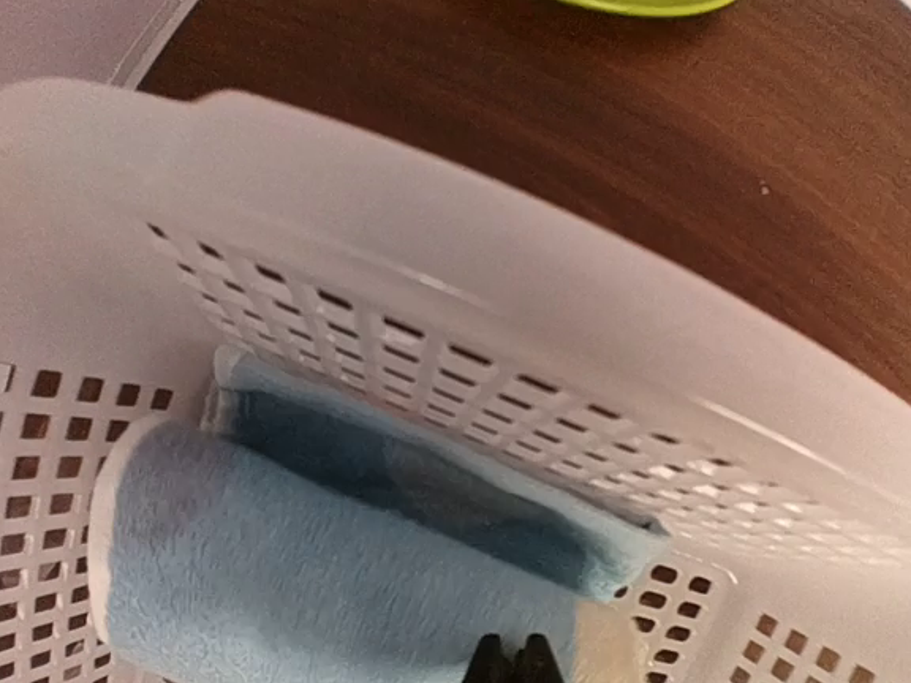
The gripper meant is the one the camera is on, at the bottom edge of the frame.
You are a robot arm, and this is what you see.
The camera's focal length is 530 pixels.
Query: how should u move the fingers to reach the blue towel seen at <343, 445> (side, height, depth)
Result: 1.6 in left, 0.9 in up, 1.6 in forward
Query: Sideways distance, fingertips to the white basket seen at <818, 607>?
Result: 3.7 in right
Query: In gripper-forward terms, how far away is the white basket from the tips?
Result: 1.2 in
